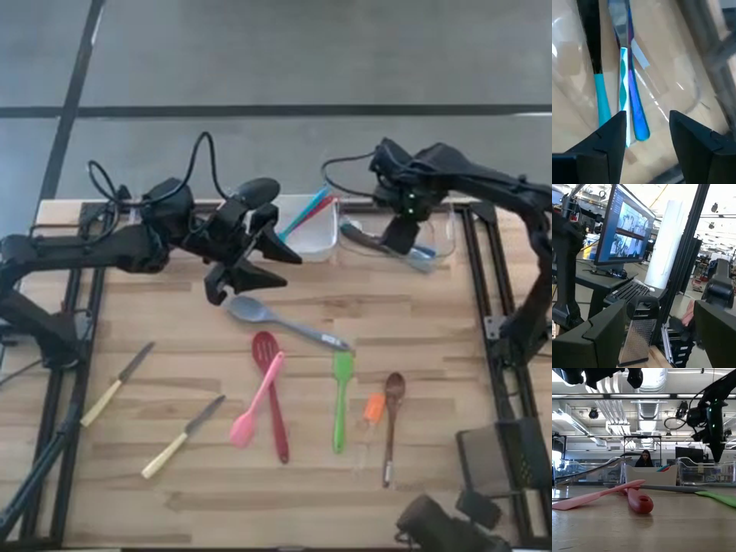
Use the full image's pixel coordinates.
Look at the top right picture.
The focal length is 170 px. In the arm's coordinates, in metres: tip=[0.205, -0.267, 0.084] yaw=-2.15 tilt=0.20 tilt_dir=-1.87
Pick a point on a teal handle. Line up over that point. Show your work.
Teal handle: at (599, 87)
Going straight down, the gripper lands at: (630, 85)
Error right in the picture ~ -0.034 m
Error up in the picture ~ -0.001 m
Picture right, in the arm's axes = (cos(yaw), sin(yaw)) = (cos(-2.15), sin(-2.15)) = (-0.547, -0.837)
Picture up, in the arm's axes = (-sin(yaw), cos(yaw)) = (0.837, -0.547)
Move = error right * picture right + error up * picture up = -0.034 * (-0.547, -0.837) + (-0.001) * (0.837, -0.547) = (0.018, 0.029) m
Goal = tip + move = (0.205, -0.267) + (0.018, 0.029) = (0.223, -0.238) m
Distance to move = sqrt(0.018**2 + 0.029**2) = 0.034 m
Already lined up (within 0.02 m)? 0.034 >= 0.02, so no
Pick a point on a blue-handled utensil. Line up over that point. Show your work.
Blue-handled utensil: at (638, 110)
Going straight down, the gripper lands at: (630, 85)
Error right in the picture ~ 0.009 m
Error up in the picture ~ -0.032 m
Picture right, in the arm's axes = (cos(yaw), sin(yaw)) = (cos(-2.15), sin(-2.15)) = (-0.547, -0.837)
Picture up, in the arm's axes = (-sin(yaw), cos(yaw)) = (0.837, -0.547)
Move = error right * picture right + error up * picture up = 0.009 * (-0.547, -0.837) + (-0.032) * (0.837, -0.547) = (-0.032, 0.010) m
Goal = tip + move = (0.205, -0.267) + (-0.032, 0.010) = (0.173, -0.257) m
Distance to move = sqrt((-0.032)**2 + 0.010**2) = 0.034 m
Already lined up (within 0.02 m)? 0.034 >= 0.02, so no
